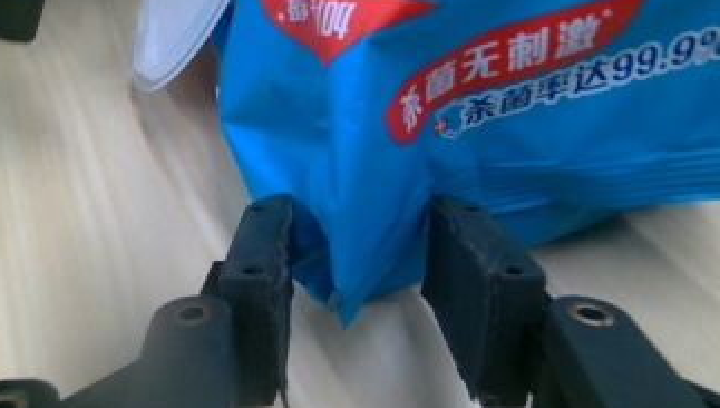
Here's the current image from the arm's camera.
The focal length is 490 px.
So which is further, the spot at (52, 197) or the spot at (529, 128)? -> the spot at (52, 197)
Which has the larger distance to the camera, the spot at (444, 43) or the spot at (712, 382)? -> the spot at (712, 382)
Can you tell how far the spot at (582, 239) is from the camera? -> 5.2 in
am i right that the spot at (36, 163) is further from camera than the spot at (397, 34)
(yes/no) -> yes
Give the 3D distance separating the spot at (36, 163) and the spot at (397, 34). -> 5.2 in
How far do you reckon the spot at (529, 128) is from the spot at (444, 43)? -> 1.0 in
